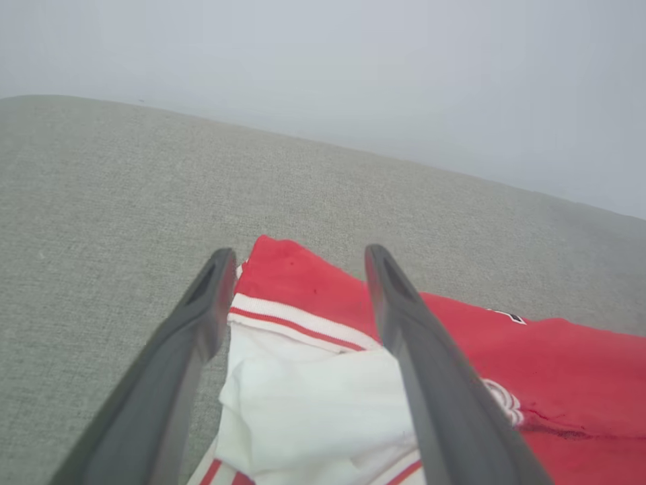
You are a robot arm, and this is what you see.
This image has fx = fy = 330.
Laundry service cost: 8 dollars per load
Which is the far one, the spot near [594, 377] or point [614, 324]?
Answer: Point [614, 324].
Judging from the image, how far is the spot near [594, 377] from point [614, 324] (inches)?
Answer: 3.5 in.
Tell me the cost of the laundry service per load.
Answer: The laundry service costs 8 dollars per load.
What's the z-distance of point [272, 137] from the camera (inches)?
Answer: 16.1 in.
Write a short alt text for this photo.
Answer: Two dark gripper fingers reach over red and white striped fabric on a grey surface.
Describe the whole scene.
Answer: Crumpled red and white cloth with striped trim lies on a grey, textured surface, with a plain pale background behind it. Two dark gripper fingers extend in from the bottom of the view, over the cloth.
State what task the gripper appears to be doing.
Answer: It appears to be reaching for or handling a piece of fabric, perhaps to pick it up or fold it.
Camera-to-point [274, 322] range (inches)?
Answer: 7.8 in.
